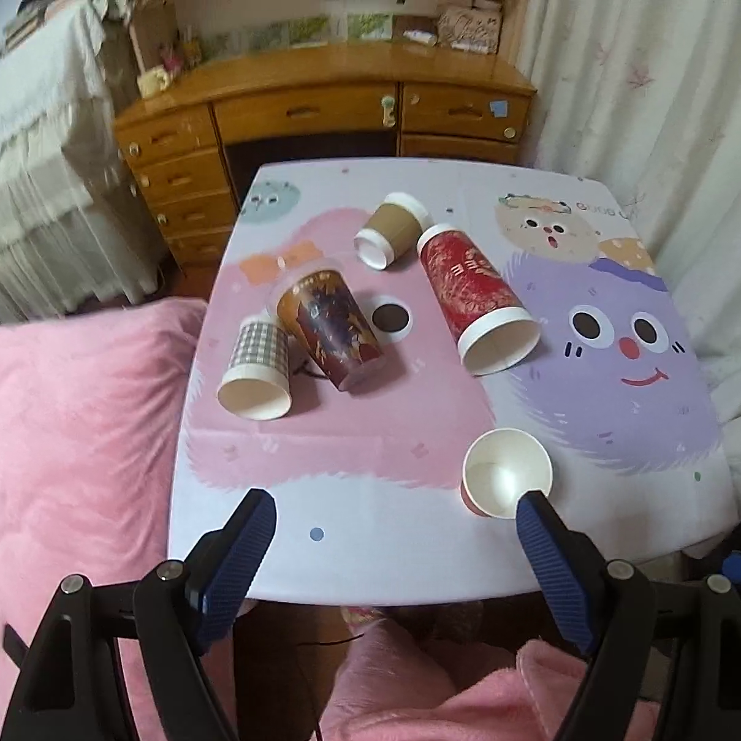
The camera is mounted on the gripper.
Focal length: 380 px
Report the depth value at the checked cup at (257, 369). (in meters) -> 0.326 meters
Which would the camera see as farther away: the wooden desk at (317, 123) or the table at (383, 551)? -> the wooden desk
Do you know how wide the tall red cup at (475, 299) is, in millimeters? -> 74 millimeters
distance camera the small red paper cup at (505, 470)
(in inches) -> 14.1 inches
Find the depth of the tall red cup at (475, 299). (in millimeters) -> 357 millimeters
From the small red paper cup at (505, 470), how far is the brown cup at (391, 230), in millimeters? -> 306 millimeters
